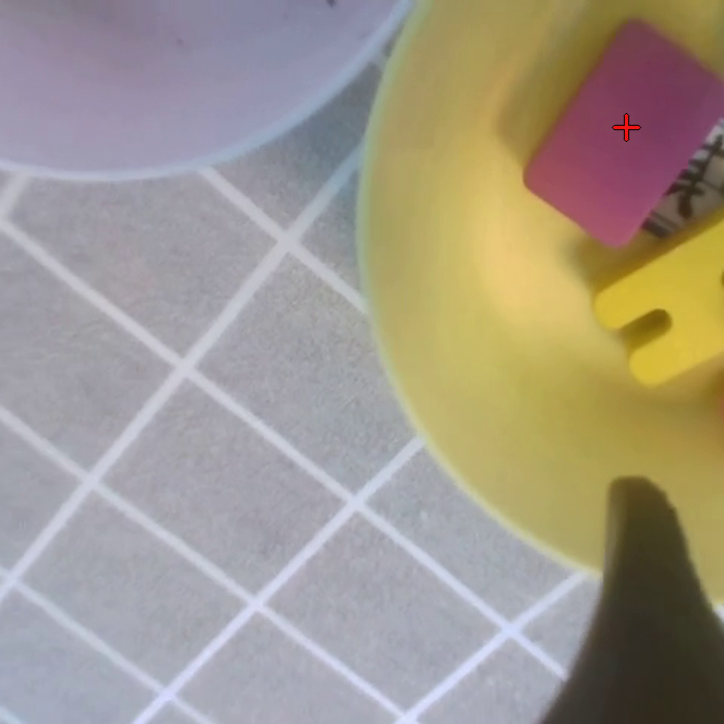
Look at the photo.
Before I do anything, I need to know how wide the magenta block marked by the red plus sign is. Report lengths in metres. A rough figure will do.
0.02 meters, roughly.

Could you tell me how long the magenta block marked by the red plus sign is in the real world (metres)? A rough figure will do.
Around 0.03 meters long.

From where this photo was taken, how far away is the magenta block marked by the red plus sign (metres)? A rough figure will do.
I'd estimate 0.16 meters.

